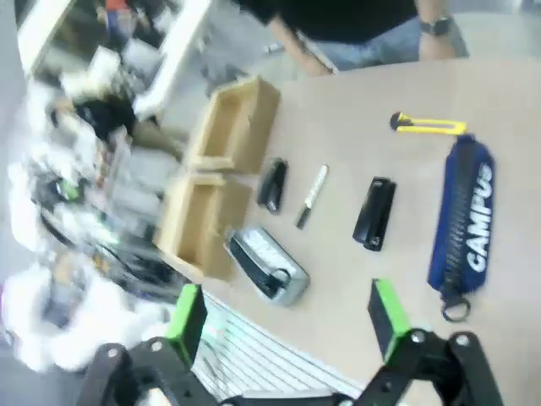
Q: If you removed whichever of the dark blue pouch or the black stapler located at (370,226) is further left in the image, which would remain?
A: the dark blue pouch
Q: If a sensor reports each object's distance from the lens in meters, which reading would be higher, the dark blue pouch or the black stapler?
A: the black stapler
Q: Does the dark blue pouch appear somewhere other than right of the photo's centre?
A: no
